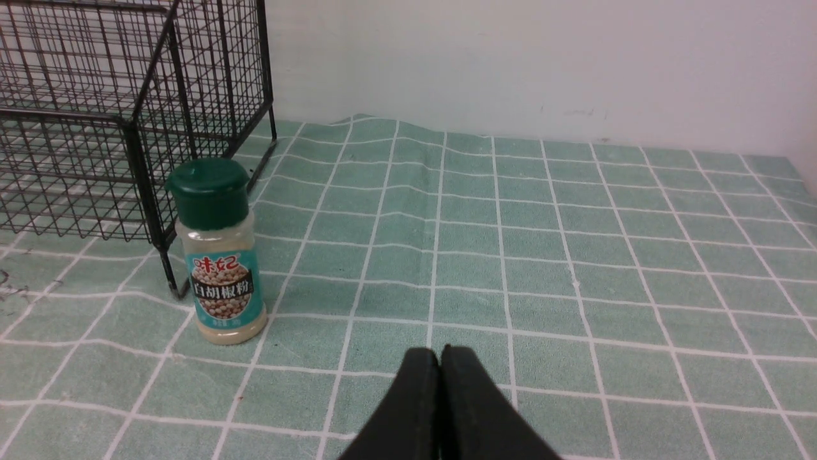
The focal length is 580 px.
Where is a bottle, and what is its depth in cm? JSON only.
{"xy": [208, 181], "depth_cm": 28.5}
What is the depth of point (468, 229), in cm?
44.9
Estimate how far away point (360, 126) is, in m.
0.579
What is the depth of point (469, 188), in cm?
50.1
